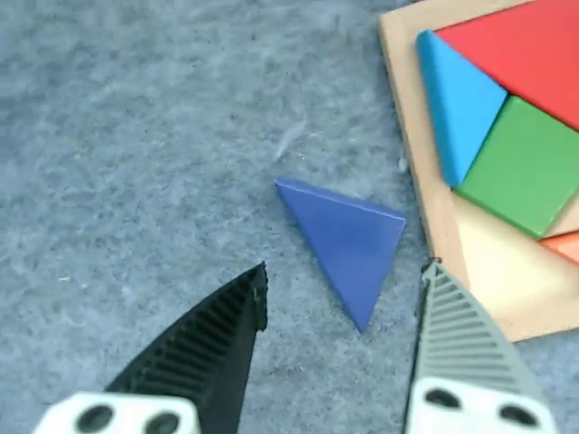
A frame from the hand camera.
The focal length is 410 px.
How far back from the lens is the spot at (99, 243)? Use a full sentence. The spot at (99, 243) appears at a camera distance of 157 mm.
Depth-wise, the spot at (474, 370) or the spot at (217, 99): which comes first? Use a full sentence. Weighing the spot at (474, 370) against the spot at (217, 99) for camera distance, the nearer is the spot at (474, 370).
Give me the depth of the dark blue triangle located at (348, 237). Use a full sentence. From the look of it, the dark blue triangle located at (348, 237) is 147 mm from the camera.
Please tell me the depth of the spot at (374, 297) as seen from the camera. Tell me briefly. The spot at (374, 297) sits 152 mm from the camera.
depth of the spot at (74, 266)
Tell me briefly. The spot at (74, 266) is at a depth of 159 mm.
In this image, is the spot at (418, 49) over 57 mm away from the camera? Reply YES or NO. YES
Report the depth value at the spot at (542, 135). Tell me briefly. The depth of the spot at (542, 135) is 131 mm.
